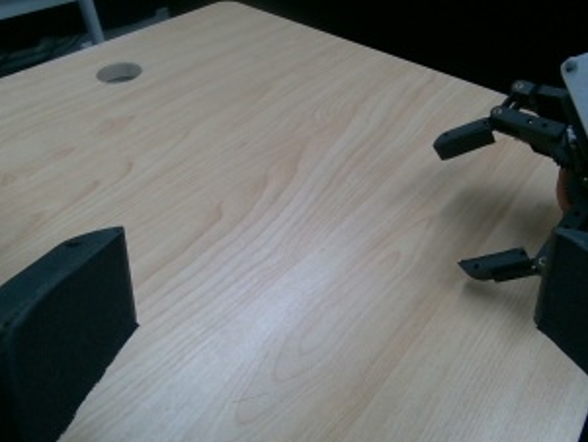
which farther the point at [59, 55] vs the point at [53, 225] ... the point at [59, 55]
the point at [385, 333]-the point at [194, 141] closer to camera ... the point at [385, 333]
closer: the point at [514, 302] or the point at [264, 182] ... the point at [514, 302]
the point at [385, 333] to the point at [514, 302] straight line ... 0.090 meters
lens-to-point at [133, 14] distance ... 2.198 meters
